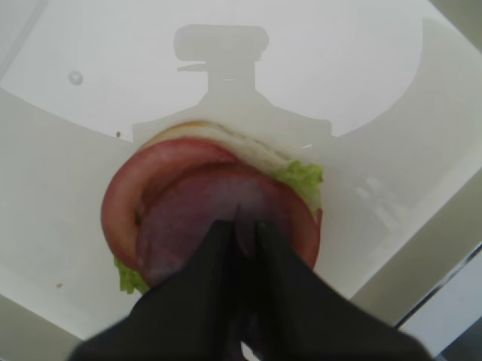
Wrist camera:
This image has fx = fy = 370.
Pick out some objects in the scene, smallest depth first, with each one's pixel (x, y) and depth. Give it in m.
- green lettuce leaf: [306, 180], 0.153 m
- bread slice: [255, 153], 0.157 m
- white tray: [384, 95], 0.164 m

